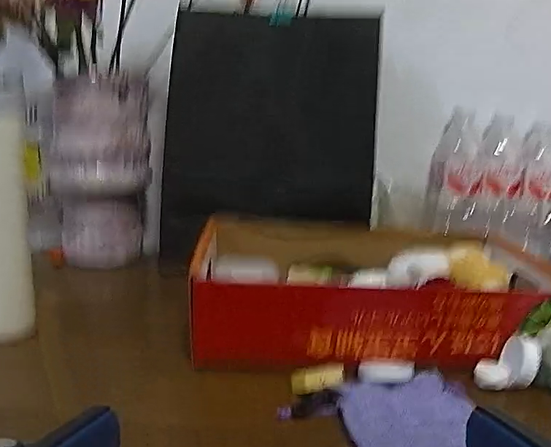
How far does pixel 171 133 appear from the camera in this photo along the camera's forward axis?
2.088 ft

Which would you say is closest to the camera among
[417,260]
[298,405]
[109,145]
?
[298,405]

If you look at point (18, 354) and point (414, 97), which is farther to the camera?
point (414, 97)

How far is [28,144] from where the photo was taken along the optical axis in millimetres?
683

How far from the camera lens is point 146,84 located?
2.157ft

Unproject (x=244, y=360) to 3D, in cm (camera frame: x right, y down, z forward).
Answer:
(-2.4, 10.2, 39.6)

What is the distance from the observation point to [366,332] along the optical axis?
1.294ft

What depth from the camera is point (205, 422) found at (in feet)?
1.066

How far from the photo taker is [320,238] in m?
0.609

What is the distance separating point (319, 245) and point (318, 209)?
59 mm

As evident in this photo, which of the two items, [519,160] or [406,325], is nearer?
[406,325]

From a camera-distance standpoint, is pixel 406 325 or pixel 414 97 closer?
pixel 406 325

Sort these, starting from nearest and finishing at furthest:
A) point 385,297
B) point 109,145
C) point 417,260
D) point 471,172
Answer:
point 385,297 < point 417,260 < point 109,145 < point 471,172

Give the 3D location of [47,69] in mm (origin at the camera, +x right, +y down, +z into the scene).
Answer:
(-326, -226, 713)

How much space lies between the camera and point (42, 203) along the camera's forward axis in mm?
708

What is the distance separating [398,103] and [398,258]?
264 mm

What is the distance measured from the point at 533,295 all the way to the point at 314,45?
1.279 ft

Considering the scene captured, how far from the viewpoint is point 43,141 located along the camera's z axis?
2.251 ft

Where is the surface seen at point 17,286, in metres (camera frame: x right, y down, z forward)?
(-0.223, 0.050, 0.431)

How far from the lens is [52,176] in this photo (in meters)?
0.649

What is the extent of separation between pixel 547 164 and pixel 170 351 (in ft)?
1.947

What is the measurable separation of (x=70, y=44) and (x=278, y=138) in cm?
28.1

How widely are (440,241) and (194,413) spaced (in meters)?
0.384
